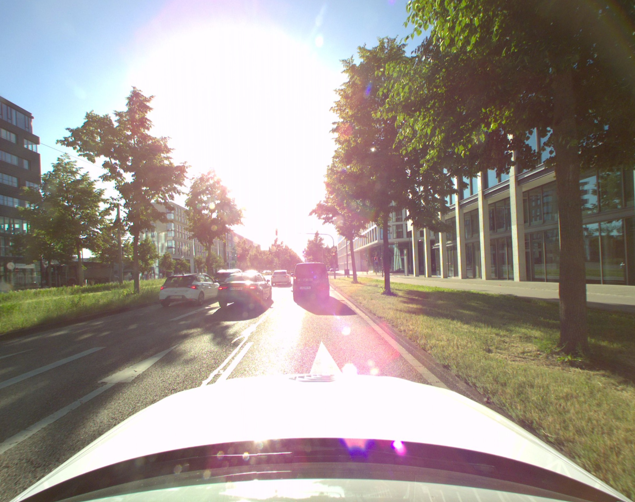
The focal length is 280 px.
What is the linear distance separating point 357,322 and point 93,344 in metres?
6.31

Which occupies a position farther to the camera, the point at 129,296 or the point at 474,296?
the point at 129,296

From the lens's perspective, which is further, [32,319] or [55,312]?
[55,312]

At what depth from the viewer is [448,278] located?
1116 inches

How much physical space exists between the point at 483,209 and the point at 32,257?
4599 centimetres

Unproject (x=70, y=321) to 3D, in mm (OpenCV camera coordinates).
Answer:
(-7652, 2167, 8346)

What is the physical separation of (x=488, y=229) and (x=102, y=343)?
2618cm

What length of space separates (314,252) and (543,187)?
59.4m

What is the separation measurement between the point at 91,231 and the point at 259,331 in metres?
25.5

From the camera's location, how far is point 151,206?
45.4 ft

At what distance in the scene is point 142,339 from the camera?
6.34 metres

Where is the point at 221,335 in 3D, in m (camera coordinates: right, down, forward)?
(-2.32, 2.01, 6.62)

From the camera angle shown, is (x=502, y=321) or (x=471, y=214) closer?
(x=502, y=321)

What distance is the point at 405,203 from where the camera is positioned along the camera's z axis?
1360 cm

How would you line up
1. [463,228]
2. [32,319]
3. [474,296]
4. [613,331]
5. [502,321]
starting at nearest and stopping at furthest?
[613,331] → [502,321] → [32,319] → [474,296] → [463,228]

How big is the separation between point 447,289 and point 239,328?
1307 cm

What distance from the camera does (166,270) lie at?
60.2m

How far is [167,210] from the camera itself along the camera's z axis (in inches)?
589

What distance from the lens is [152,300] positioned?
13388 mm

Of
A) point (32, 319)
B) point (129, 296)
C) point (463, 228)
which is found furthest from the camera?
point (463, 228)

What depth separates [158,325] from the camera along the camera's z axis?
8.10m

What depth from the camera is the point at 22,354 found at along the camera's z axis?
5310 millimetres

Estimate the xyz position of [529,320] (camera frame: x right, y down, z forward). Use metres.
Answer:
(5.02, 1.64, 6.81)
